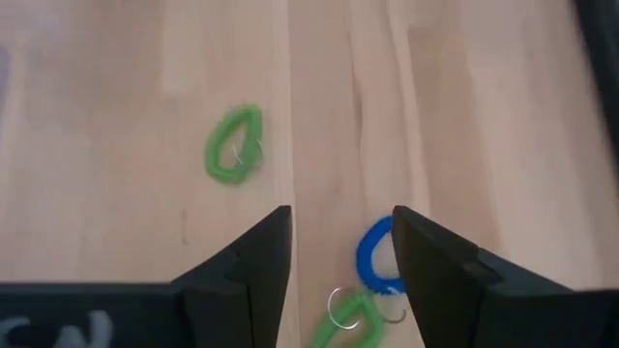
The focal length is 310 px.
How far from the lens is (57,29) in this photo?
237 millimetres

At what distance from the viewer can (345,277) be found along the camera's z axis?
21.5 cm

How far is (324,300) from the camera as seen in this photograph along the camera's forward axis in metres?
0.211

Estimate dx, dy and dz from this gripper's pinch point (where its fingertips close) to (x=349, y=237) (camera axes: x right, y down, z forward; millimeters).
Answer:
(19, 27, 112)

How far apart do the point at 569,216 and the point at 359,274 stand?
0.172 meters

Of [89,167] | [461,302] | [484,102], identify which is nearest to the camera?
[461,302]

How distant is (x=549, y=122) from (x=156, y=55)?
318mm

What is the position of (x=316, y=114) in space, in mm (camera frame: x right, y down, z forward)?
(7, -45, 238)

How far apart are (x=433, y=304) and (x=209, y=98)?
0.209 meters

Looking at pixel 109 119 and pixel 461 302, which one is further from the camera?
pixel 109 119

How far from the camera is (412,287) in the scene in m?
0.088

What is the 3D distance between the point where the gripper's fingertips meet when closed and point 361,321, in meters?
0.133

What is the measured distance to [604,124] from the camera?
0.256 meters

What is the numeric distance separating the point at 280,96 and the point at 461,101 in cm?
14.6

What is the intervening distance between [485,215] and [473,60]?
0.128 m

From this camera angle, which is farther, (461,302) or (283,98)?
(283,98)

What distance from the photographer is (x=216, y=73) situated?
23.9 centimetres

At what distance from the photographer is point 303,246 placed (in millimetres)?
217

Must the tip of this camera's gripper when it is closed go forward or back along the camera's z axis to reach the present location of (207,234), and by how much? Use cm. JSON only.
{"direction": "forward", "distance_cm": 10.4}

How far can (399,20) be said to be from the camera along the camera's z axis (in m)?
0.262

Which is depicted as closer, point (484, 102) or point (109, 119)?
point (109, 119)

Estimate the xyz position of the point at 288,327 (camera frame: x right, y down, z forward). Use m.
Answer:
(-0.012, 0.101, 0.205)

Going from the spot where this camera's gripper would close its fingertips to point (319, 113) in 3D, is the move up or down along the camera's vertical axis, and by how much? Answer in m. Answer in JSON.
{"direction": "up", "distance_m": 0.064}

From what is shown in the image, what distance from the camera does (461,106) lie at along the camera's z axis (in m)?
0.250

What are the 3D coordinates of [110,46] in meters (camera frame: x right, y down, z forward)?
(-0.150, -0.097, 0.237)

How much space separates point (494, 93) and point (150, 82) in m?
0.272

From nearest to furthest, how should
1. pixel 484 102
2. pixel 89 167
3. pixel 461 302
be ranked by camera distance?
pixel 461 302 → pixel 89 167 → pixel 484 102
